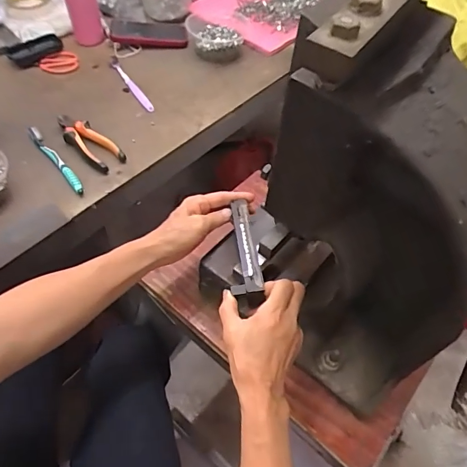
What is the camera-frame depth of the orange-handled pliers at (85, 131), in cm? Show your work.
Edge pixels: (61, 115), (121, 163)
Real span across the line of sight ≈ 13.2 cm
Apparent span = √((121 - 61)² + (163 - 115)²) = 77 px
Focal length ≈ 410 px
Distance from the camera = focal length × real span / apparent span = 410 × 13.2 / 77 = 70.3 cm
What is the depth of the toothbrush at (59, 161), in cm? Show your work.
Edge pixels: (29, 128), (83, 193)
Real span across the line of sight ≈ 14.1 cm
Apparent span = √((83 - 29)² + (193 - 128)²) = 85 px
Distance from the camera = focal length × real span / apparent span = 410 × 14.1 / 85 = 68.0 cm
